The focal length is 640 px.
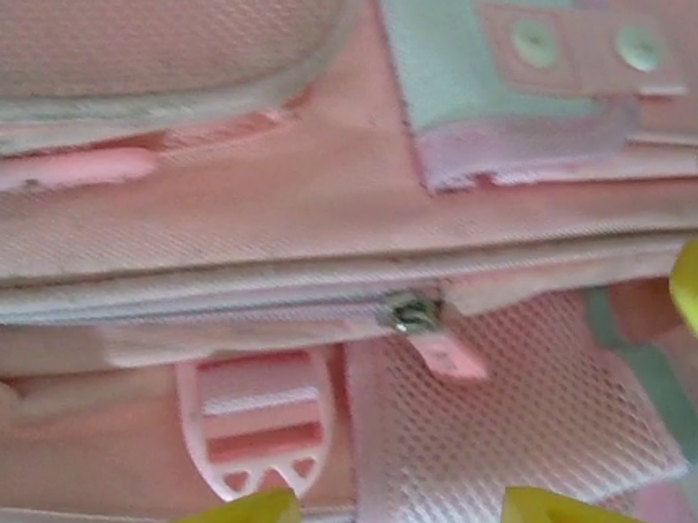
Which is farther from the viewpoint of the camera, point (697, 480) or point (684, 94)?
point (697, 480)

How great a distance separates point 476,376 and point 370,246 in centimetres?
4.5

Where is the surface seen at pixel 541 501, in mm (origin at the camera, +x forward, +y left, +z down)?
(82, -26, 32)

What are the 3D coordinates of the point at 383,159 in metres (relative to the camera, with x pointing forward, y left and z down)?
(0.141, -0.008, -0.022)

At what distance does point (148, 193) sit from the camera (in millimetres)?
130

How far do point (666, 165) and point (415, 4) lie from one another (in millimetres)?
74

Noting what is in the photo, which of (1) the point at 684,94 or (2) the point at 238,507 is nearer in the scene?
(2) the point at 238,507

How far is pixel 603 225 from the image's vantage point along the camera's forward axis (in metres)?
0.151

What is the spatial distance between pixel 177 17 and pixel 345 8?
3.5 cm

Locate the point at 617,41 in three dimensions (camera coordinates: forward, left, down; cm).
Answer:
(16.0, -6.9, -5.6)

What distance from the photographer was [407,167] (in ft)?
0.466

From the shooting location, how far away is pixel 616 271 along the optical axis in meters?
0.163

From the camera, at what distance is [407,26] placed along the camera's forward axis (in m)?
0.145

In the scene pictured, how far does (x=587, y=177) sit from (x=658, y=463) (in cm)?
7.3

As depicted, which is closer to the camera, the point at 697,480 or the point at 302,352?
the point at 302,352

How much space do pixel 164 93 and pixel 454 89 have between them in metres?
0.062

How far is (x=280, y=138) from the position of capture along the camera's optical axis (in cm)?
13.9

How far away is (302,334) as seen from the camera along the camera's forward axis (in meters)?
0.144

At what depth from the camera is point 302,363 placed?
0.147m

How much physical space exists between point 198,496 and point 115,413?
0.026m

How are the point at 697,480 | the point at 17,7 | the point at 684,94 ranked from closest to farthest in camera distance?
the point at 17,7 → the point at 684,94 → the point at 697,480

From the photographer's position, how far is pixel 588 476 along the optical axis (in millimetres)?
149

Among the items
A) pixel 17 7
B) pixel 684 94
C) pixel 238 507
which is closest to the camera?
pixel 238 507
